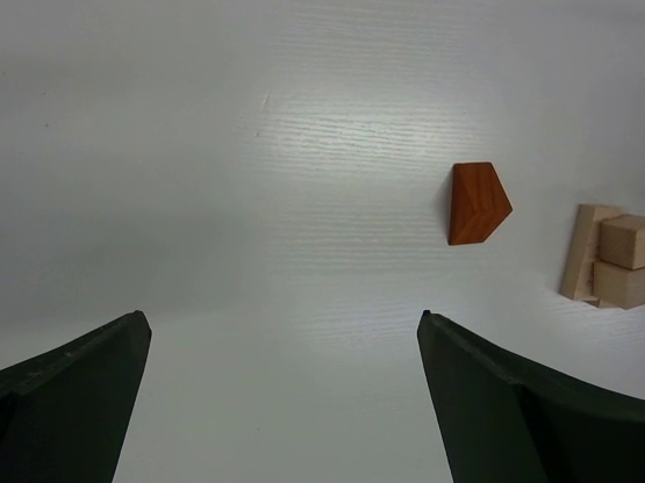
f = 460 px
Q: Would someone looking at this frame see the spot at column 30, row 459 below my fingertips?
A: Yes
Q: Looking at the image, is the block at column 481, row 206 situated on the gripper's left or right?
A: Right
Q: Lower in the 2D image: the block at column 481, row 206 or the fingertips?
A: The fingertips
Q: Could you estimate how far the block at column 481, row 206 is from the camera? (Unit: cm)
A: 29.8 cm
